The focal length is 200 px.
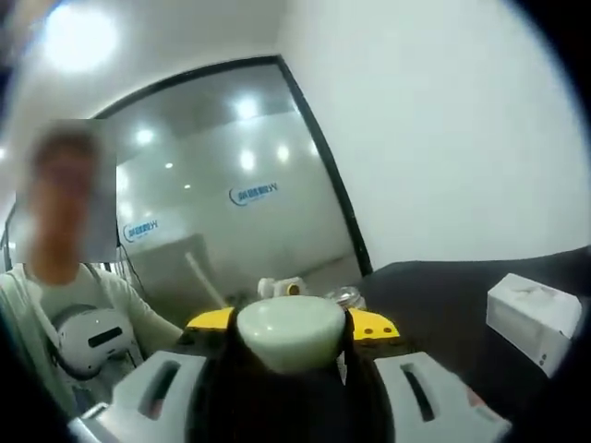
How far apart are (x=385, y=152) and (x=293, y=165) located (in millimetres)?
493

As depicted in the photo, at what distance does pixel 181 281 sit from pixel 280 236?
544mm

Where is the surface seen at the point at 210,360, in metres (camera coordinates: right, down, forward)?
(-0.030, 0.050, 0.052)

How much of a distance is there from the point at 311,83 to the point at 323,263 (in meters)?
1.01

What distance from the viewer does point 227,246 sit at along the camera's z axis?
879mm

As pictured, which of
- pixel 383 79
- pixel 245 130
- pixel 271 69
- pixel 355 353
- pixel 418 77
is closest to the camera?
pixel 355 353

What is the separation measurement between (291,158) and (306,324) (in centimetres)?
99.5

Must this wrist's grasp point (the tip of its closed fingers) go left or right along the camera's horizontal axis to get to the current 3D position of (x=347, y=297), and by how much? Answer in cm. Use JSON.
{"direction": "right", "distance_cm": 5.6}

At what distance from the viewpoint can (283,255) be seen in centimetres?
92.6

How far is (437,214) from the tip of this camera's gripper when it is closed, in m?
0.60

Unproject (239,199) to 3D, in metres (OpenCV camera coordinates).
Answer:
(-0.261, -0.102, 0.917)

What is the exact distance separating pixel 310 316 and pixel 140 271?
3.473 ft

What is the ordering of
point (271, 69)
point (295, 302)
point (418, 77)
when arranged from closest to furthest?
point (295, 302), point (418, 77), point (271, 69)

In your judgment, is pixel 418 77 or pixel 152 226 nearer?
pixel 418 77

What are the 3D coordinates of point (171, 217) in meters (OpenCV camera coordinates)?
(-0.607, -0.018, 0.833)

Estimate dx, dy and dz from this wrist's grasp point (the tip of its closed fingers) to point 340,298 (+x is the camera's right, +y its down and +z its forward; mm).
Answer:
(48, 44, 101)

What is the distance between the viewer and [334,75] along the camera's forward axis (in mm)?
720

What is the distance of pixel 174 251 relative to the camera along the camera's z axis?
2.687 ft

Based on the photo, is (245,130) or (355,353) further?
(245,130)

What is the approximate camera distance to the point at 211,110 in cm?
95.0

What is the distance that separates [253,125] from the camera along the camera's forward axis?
984mm

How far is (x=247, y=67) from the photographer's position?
41.03 inches

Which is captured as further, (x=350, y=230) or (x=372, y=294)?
(x=350, y=230)

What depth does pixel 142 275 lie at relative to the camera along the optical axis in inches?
29.65

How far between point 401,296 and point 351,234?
579 millimetres

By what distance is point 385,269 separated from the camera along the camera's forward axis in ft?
2.40

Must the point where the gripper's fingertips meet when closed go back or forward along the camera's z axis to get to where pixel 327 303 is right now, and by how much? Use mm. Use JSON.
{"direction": "back", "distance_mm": 25}
